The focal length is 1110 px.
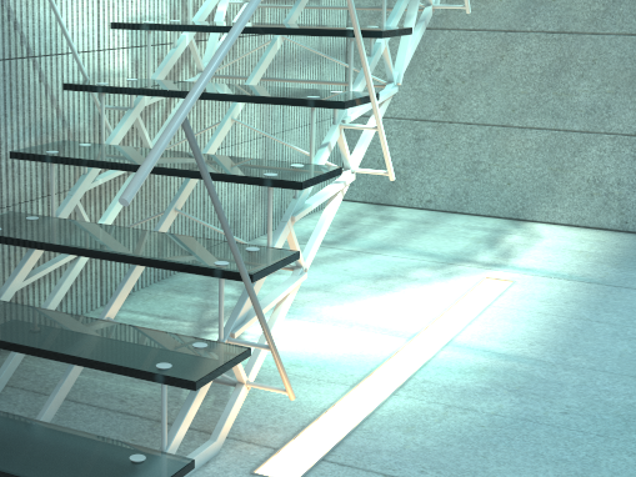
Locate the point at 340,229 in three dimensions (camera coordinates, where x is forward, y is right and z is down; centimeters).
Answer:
(464, 9, -4)

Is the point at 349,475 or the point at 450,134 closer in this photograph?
the point at 349,475

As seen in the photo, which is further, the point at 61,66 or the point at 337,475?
the point at 61,66

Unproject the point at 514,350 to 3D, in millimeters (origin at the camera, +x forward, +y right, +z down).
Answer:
(3218, 548, 313)

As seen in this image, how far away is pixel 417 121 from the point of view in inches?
196

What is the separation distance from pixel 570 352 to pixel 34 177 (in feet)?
5.20

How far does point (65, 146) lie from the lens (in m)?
2.89

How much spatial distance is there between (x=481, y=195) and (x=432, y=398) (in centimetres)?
224

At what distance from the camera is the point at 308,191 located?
8.96ft

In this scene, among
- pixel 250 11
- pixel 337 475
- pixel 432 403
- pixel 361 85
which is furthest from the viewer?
pixel 361 85

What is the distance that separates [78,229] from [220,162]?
15.1 inches

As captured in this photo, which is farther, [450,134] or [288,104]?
[450,134]

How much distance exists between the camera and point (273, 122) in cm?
445

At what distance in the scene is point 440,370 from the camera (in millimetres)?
3033

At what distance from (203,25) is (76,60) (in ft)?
1.21

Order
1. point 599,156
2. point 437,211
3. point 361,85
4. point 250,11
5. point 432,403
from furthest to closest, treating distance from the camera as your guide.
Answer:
point 437,211 → point 599,156 → point 361,85 → point 432,403 → point 250,11

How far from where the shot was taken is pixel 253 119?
4.28 m

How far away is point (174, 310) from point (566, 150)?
206 centimetres

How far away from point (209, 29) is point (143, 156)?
47 cm

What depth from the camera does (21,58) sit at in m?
2.97

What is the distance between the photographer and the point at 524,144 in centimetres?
482

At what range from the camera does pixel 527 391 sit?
2907 millimetres

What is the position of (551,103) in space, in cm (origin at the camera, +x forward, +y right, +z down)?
(474, 97, -57)
